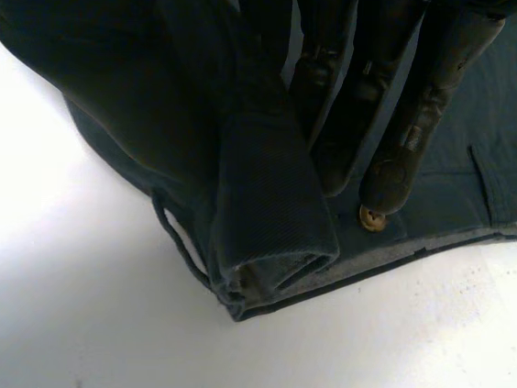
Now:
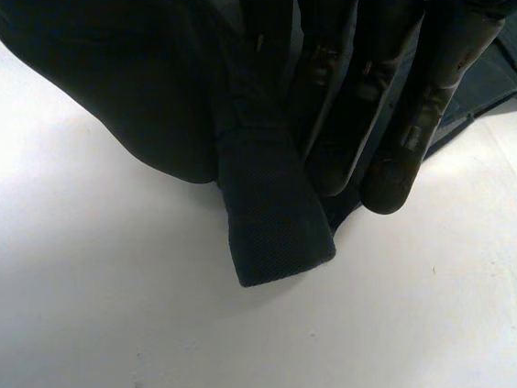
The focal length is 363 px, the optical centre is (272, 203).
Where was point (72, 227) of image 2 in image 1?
[31, 247]
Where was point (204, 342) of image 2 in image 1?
[139, 347]
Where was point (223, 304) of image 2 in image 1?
[158, 315]
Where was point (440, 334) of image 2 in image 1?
[357, 346]
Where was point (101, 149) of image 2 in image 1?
[60, 179]
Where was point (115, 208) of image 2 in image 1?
[70, 231]
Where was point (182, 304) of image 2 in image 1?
[122, 314]
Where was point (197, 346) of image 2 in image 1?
[132, 350]
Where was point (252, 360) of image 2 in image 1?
[180, 363]
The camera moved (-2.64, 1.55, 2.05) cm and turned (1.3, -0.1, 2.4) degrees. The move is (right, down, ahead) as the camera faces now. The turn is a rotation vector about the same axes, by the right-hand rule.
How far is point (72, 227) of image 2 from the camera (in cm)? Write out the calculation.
In image 1: (31, 247)
Lens distortion: small
With the camera's turn undone = (31, 247) rotated by (-1.3, 0.1, -2.4) degrees = (33, 265)
Disparity in x = 33 - 72 = -39 px
Pixels from centre = 33 - 272 = -239 px
Depth = (focal length * move right - pixels from centre * move ahead) / disparity = (363 * (-2.64) - (-239) * 2.05) / (-39) = (-958.32 - (-489.95)) / (-39) = -468.37 / (-39) = 12.0 cm
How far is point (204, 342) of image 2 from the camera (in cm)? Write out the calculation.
In image 1: (139, 347)
Lens distortion: small
With the camera's turn undone = (139, 347) rotated by (-1.3, 0.1, -2.4) degrees = (145, 362)
Disparity in x = 145 - 204 = -59 px
Pixels from centre = 145 - 272 = -127 px
Depth = (focal length * move right - pixels from centre * move ahead) / disparity = (363 * (-2.64) - (-127) * 2.05) / (-59) = (-958.32 - (-260.35)) / (-59) = -697.97 / (-59) = 11.8 cm
